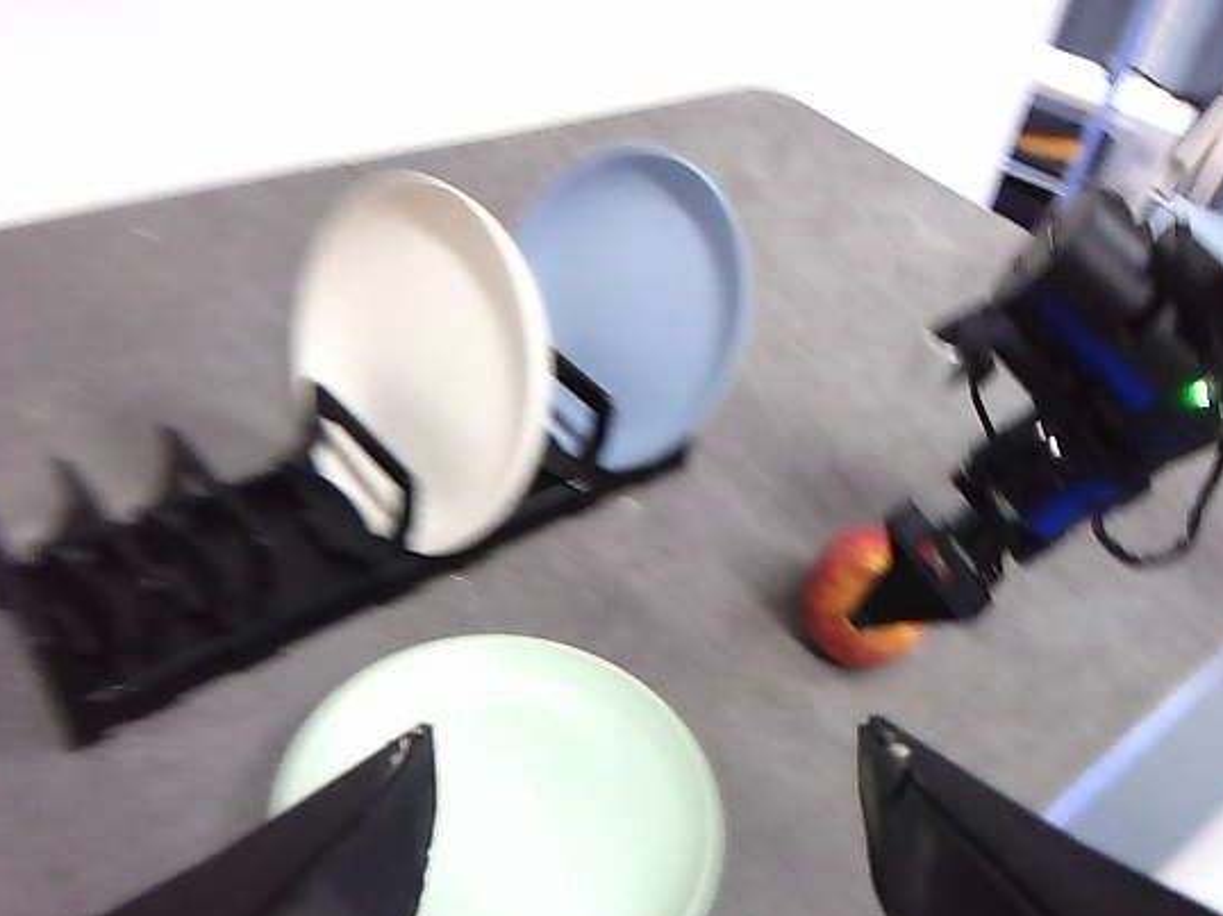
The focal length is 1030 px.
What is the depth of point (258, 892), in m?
0.09
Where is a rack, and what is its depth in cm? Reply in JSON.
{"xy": [135, 612], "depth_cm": 52.9}
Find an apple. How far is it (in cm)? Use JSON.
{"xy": [855, 558], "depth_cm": 57.5}
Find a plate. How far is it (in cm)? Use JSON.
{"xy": [573, 869], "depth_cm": 47.8}
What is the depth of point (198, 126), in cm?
83.5
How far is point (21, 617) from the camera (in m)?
0.45
